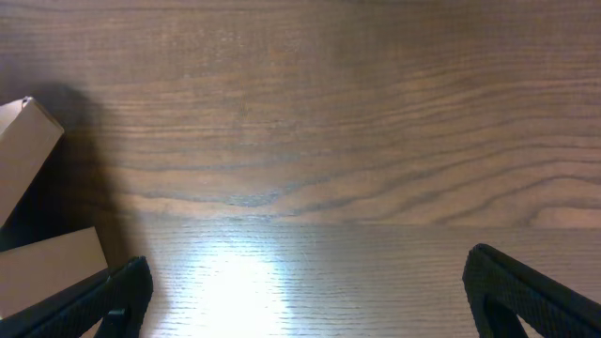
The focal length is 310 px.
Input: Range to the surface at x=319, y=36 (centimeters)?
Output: 26.6 centimeters
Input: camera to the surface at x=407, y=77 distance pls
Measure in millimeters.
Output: 260 millimeters
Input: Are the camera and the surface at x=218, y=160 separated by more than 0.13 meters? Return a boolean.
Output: True
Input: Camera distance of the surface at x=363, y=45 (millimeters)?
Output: 262 millimeters
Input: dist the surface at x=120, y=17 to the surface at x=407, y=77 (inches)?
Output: 10.6 inches
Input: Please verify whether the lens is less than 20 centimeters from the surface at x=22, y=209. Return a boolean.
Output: False
